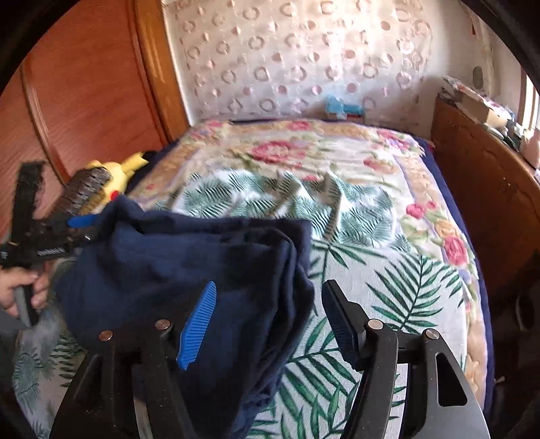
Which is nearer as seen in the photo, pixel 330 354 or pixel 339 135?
pixel 330 354

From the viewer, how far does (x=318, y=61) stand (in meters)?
1.247

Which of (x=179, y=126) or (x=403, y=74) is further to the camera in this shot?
(x=179, y=126)

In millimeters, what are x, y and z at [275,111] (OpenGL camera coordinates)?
(45, 1086, -1709)

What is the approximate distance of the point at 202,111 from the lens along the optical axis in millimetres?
1857

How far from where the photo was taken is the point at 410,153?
0.816 meters

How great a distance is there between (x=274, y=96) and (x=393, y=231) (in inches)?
64.65

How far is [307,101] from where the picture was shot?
5.112ft

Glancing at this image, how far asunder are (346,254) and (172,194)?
28.70 inches

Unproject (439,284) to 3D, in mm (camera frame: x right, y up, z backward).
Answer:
(170, -55, -152)

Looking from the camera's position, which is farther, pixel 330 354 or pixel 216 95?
pixel 216 95

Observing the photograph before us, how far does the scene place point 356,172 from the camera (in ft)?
2.417

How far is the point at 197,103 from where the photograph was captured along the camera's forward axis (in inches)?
70.68

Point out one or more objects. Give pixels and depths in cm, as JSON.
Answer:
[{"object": "yellow plush toy", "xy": [118, 172], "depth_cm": 65.1}]

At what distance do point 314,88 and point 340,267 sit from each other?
1799 millimetres

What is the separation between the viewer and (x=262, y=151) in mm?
930

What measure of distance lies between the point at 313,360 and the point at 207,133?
128.2 centimetres

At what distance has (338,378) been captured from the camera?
0.391ft
